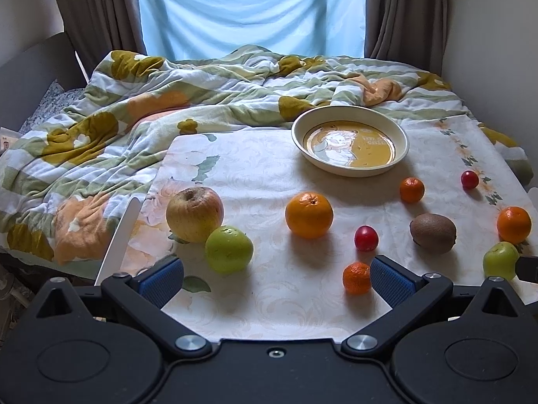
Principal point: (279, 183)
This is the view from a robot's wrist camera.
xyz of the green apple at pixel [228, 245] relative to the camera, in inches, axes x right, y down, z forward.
[-2.0, 2.1, 11.7]
